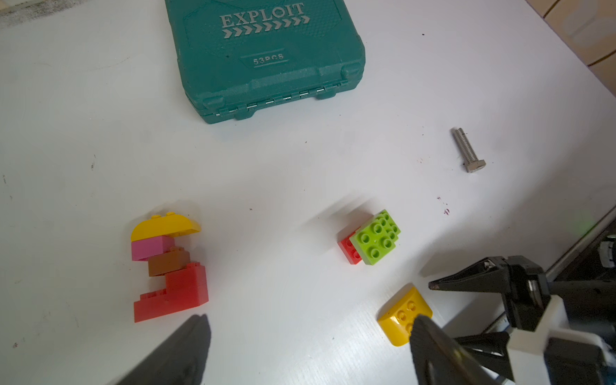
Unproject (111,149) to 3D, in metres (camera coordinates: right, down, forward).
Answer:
(-0.256, -0.053, 0.308)

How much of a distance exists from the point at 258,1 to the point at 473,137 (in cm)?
36.4

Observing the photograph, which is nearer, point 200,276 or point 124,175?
point 200,276

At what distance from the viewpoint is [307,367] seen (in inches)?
10.29

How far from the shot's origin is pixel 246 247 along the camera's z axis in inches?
11.39

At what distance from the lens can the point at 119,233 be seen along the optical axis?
11.10 inches

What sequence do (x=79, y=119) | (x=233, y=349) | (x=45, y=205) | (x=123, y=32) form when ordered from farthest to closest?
(x=123, y=32), (x=79, y=119), (x=45, y=205), (x=233, y=349)

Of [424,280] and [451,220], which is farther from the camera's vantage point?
[451,220]

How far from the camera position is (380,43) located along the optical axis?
15.39 inches

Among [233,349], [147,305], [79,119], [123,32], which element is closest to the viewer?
[147,305]

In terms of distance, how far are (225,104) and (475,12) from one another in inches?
18.78

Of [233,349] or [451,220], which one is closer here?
[233,349]

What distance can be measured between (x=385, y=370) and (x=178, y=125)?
0.390 meters

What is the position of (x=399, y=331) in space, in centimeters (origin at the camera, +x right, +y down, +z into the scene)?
(10.4, 14.9, 26.4)

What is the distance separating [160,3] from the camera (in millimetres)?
375

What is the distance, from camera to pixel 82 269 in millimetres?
269

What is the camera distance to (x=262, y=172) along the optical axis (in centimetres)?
31.6

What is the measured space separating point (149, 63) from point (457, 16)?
1.709 feet

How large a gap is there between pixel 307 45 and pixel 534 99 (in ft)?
1.274

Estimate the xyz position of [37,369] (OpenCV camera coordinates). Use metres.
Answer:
(-0.280, 0.172, 0.241)

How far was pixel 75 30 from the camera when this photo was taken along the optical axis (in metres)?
0.349

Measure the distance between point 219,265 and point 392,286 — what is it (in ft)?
0.705

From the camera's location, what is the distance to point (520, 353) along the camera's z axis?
0.571 feet
